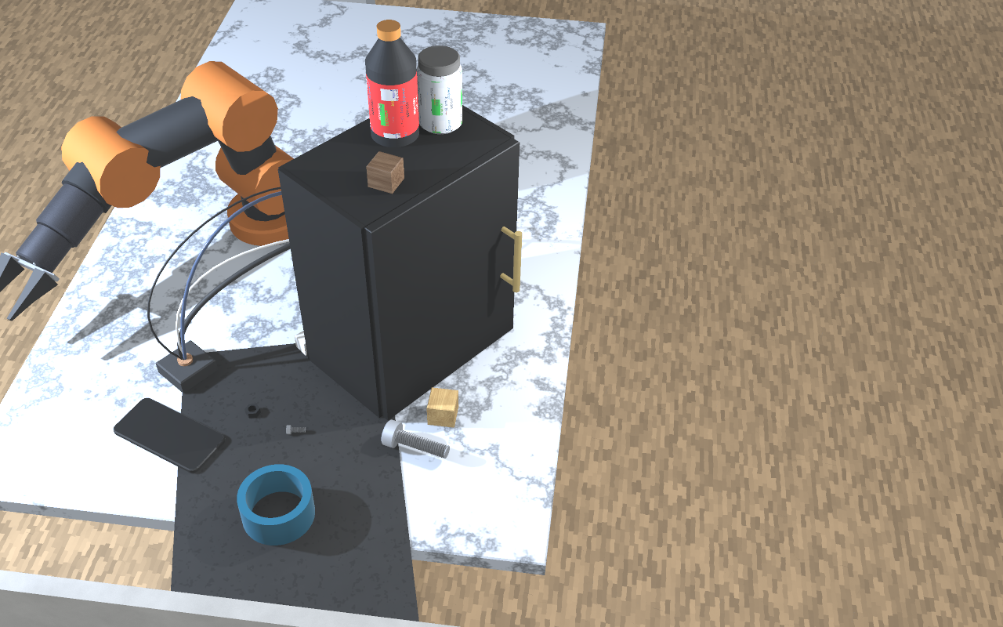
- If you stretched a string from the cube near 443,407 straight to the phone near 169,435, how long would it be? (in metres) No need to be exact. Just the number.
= 0.4
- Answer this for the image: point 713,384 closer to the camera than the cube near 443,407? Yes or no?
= no
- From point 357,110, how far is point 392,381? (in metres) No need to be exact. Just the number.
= 0.8
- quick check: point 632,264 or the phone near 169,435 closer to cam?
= phone near 169,435
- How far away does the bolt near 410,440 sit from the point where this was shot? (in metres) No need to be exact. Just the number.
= 1.6
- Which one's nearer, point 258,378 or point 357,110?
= point 258,378
